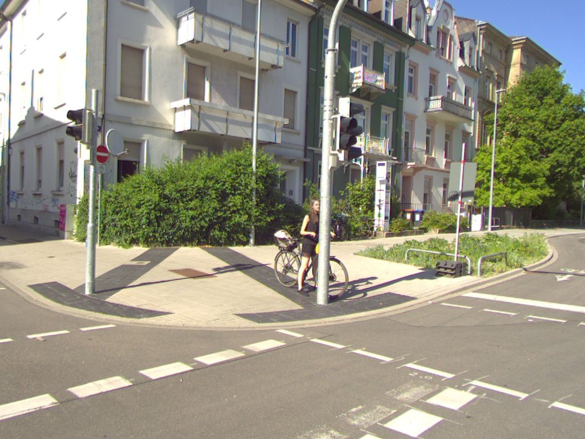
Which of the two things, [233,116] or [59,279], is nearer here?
[59,279]

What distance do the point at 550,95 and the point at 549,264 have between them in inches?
1138

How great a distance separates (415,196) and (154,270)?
2732 cm

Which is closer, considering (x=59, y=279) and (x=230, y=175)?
(x=59, y=279)

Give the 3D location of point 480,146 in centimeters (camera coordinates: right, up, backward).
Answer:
(1566, 594, -4269)

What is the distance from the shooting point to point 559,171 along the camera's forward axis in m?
42.9

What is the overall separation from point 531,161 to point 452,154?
17.6 feet

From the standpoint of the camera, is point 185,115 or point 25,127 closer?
point 185,115

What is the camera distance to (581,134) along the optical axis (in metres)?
37.7

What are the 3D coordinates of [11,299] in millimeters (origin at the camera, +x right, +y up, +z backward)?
(-4614, -1276, -7261)

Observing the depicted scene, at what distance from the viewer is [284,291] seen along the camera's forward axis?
8898 mm

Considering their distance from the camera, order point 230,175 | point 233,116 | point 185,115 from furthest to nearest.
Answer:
point 233,116
point 185,115
point 230,175

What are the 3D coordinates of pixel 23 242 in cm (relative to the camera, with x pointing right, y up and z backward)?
(-943, -77, -1557)

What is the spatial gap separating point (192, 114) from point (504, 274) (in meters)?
12.2

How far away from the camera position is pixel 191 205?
14733 millimetres

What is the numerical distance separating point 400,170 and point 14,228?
78.0 feet

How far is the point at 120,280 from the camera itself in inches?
362

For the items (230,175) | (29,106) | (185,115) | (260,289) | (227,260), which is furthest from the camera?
(29,106)

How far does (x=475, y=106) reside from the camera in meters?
41.9

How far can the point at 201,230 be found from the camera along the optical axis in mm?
15079

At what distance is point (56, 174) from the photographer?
62.0 feet

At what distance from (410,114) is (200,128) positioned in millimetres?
19302

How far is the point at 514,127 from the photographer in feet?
130
